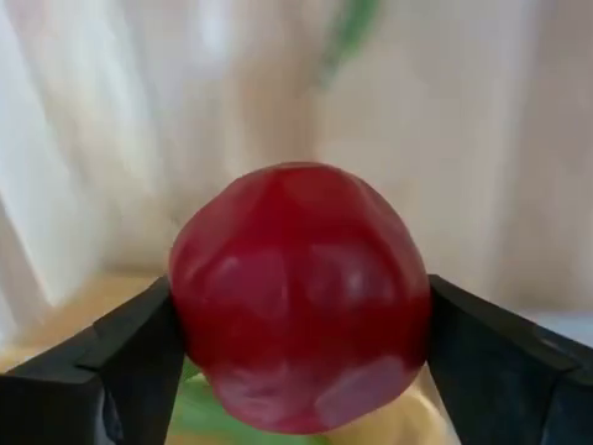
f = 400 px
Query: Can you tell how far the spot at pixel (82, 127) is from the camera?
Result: 18.9 centimeters
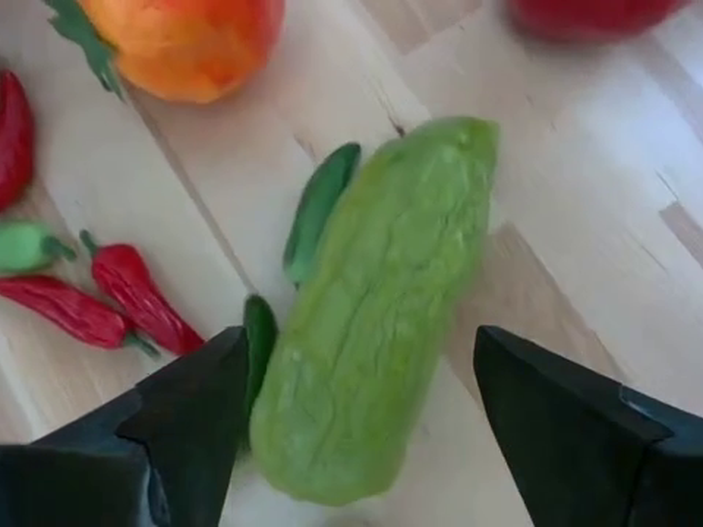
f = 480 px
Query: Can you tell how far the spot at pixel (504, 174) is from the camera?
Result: 17.4 centimeters
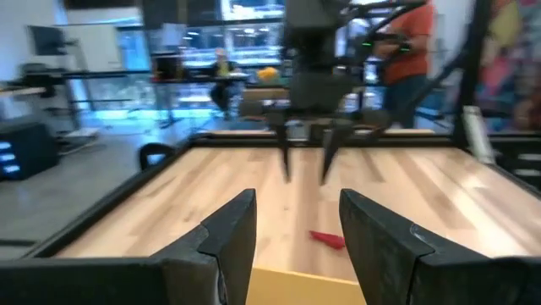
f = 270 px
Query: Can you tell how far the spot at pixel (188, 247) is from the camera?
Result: 6.2 centimeters
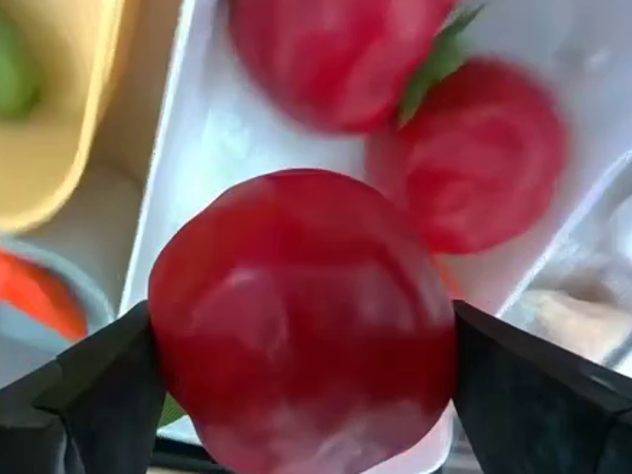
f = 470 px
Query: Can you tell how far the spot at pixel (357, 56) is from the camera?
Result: 12.8 centimeters
